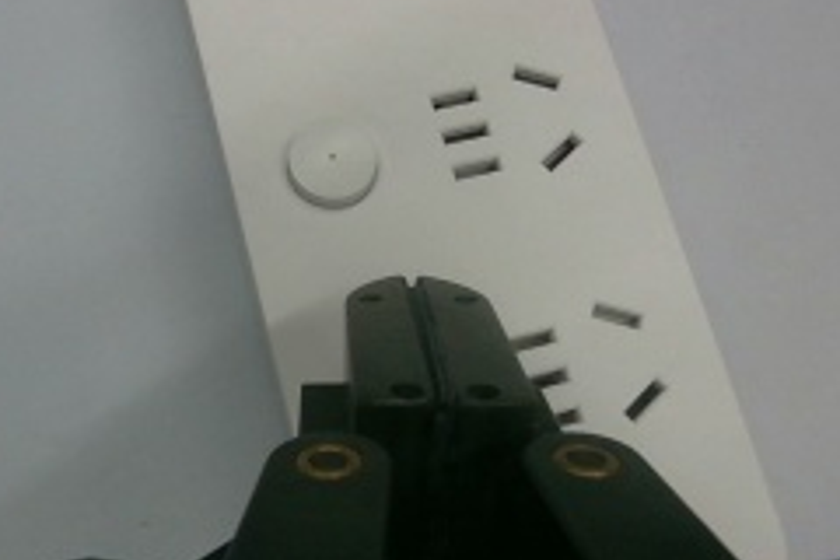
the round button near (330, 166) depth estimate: 125 mm
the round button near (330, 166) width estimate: 15 mm
